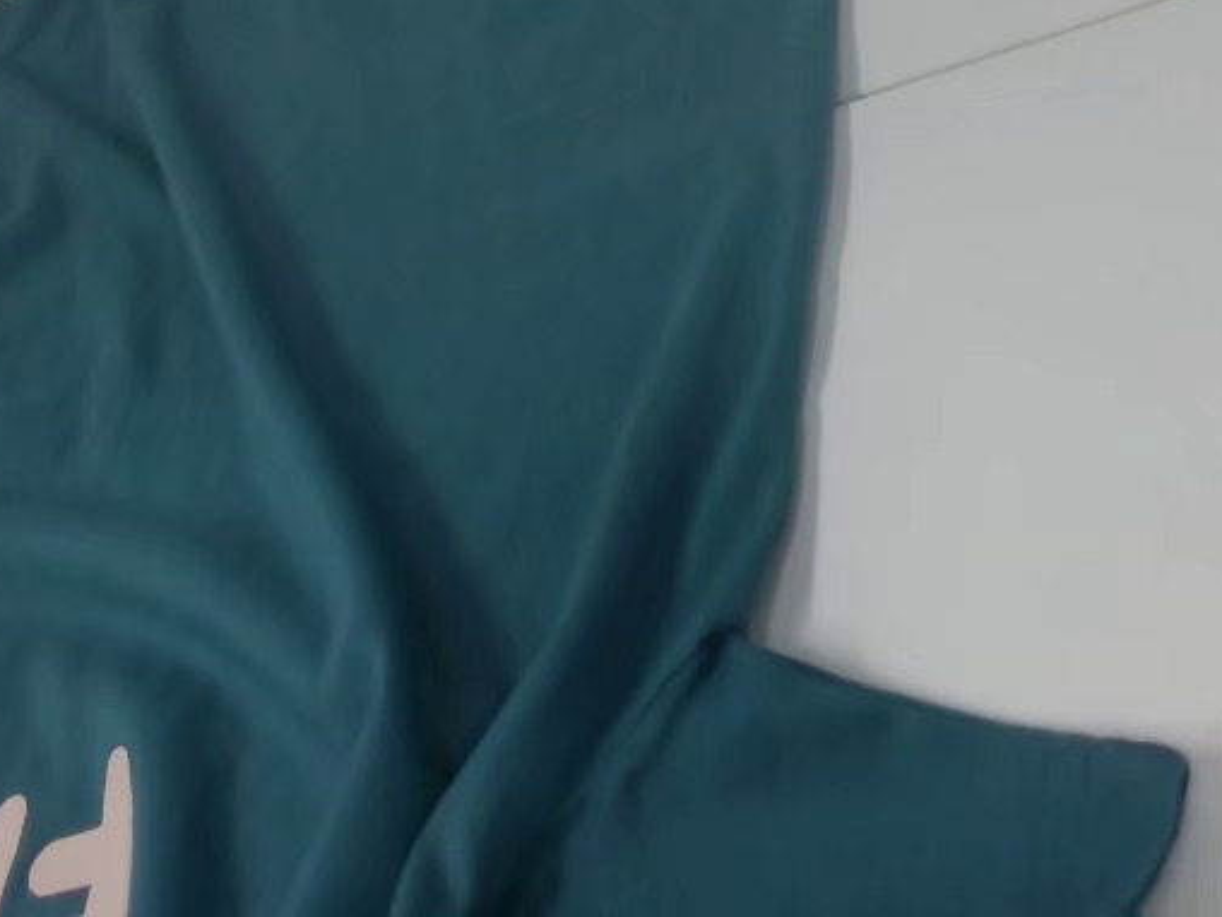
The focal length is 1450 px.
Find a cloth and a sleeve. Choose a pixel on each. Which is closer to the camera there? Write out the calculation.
Cloth: at (270, 333), depth ≈ 38.4 cm
Sleeve: at (778, 785), depth ≈ 22.3 cm
Depths: 22.3 < 38.4
Answer: sleeve
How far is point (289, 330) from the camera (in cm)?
38.6
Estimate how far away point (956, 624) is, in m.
0.246
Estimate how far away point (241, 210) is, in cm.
43.9
